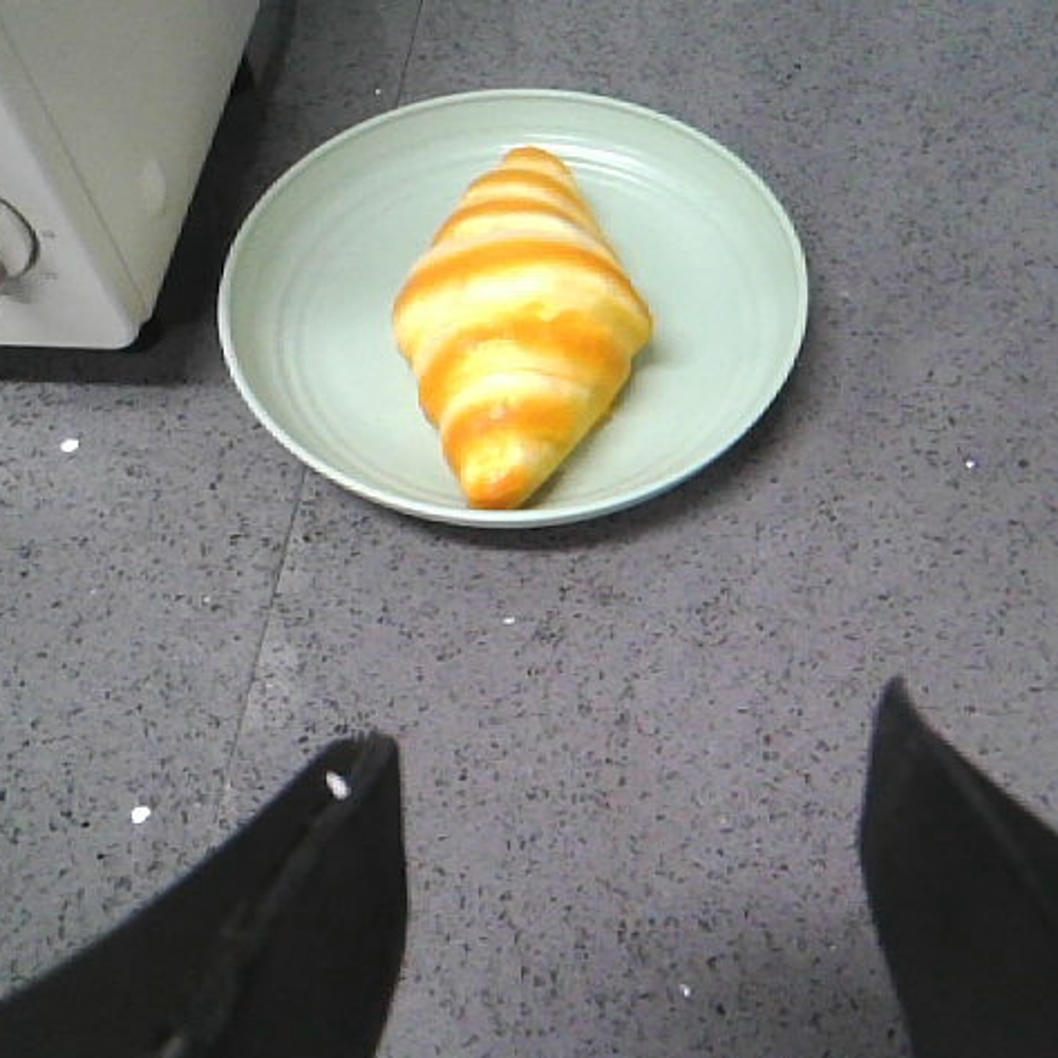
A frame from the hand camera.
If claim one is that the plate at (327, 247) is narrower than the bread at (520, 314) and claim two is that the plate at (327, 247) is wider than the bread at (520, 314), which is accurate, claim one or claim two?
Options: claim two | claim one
claim two
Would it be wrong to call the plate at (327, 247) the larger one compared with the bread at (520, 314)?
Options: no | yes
no
